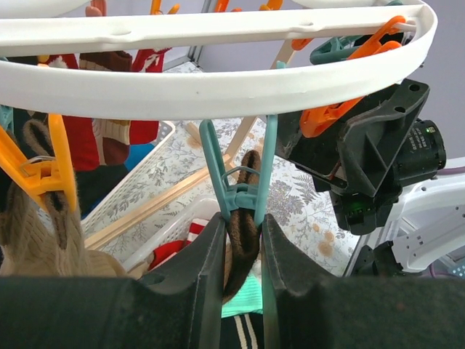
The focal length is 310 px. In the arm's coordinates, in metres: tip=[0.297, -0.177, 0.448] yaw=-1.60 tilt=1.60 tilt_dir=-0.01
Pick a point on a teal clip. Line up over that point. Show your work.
Teal clip: pixel (241, 195)
Spot straight below the gripper: (243, 217)
Offset right in the image ~ -0.010 m
Offset up in the image ~ -0.006 m, ignoring height (the point only appears above the landing spot because of the viewpoint)
Image right, in the arm's axes = (cos(yaw), sin(yaw)) = (cos(-1.60), sin(-1.60)) = (-0.029, -1.000)
Image up, in the arm's axes = (-sin(yaw), cos(yaw)) = (1.000, -0.029)
Move = offset right * image right + offset up * image up = -0.010 * (-0.029, -1.000) + (-0.006) * (1.000, -0.029) = (-0.006, 0.010) m
New position = tip + move = (0.297, -0.177) + (-0.006, 0.010) = (0.291, -0.167) m
Distance to move = sqrt((-0.006)**2 + 0.010**2) = 0.012 m
Lined up already (within 0.02 m)? 0.012 < 0.02, so yes
